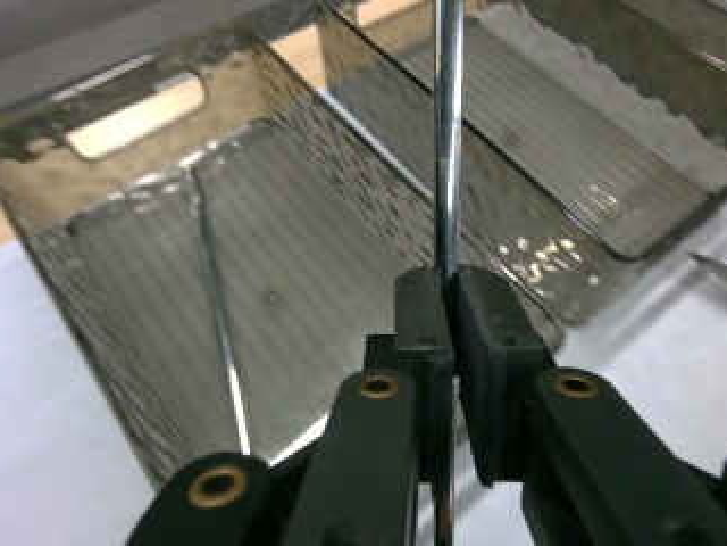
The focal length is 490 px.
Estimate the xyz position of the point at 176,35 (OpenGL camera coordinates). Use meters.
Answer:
(-0.564, 0.720, -1.542)

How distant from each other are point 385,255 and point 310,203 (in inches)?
2.46

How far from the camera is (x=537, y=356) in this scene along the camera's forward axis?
6.6 centimetres

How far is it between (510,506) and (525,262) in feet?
0.41

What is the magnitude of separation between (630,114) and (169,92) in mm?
304

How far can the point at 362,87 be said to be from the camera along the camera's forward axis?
32.4cm

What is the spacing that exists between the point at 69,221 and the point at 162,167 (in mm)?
65

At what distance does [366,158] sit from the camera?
25.3cm

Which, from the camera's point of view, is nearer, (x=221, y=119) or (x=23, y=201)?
(x=23, y=201)

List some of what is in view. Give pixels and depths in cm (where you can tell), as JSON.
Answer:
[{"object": "rod", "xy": [448, 137], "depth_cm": 9.0}, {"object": "bin", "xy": [62, 244]}]

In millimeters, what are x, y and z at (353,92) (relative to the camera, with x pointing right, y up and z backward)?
(-6, 124, -340)

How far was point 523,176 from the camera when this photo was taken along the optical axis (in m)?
0.23

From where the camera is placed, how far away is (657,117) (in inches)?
12.30

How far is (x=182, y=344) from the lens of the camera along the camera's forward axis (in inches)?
10.92

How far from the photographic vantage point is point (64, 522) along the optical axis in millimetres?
238

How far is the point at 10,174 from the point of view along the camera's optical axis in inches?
10.99

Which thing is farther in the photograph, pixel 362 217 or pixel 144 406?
pixel 362 217

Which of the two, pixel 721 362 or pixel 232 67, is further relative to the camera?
pixel 232 67
